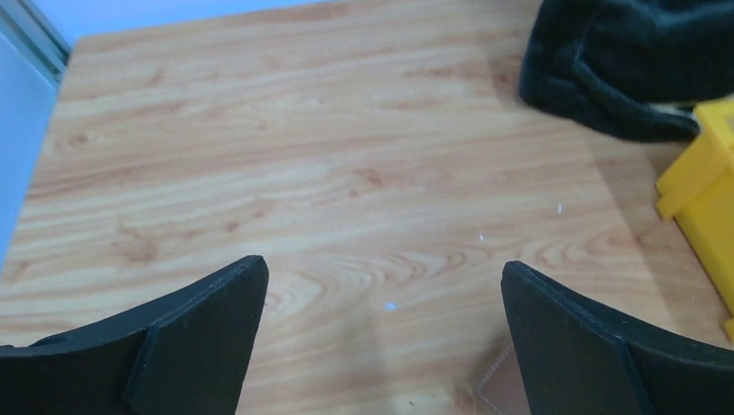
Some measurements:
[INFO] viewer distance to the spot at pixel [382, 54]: 41.1 centimeters
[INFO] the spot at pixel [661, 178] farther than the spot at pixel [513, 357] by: 6.3 centimeters
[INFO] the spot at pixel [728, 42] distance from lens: 26.8 centimeters
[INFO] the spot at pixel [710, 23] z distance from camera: 26.4 centimeters
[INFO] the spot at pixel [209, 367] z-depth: 11.1 centimeters
